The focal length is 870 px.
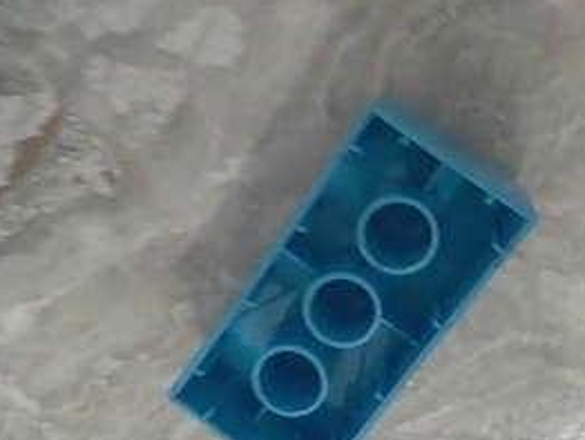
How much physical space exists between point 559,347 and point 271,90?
0.07 m

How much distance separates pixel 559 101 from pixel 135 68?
0.257 ft

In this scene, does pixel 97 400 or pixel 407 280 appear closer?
pixel 407 280

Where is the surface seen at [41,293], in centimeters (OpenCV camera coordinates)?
(-5.2, 1.5, 18.1)

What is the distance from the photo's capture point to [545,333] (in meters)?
0.16

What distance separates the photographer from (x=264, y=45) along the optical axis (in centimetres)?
16.0

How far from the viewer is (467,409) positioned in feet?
0.56

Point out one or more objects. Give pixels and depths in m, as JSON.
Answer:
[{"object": "upturned light blue brick", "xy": [351, 300], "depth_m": 0.150}, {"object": "table", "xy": [10, 81], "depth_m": 0.171}]

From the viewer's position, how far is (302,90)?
0.527 ft

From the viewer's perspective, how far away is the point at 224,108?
0.539ft

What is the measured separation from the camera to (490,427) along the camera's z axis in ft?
0.56

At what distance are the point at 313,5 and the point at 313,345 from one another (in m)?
0.06

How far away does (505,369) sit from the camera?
6.53 inches

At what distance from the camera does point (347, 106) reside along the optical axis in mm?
160

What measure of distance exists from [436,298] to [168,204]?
0.06 metres

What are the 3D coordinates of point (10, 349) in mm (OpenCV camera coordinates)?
(-60, 27, 186)
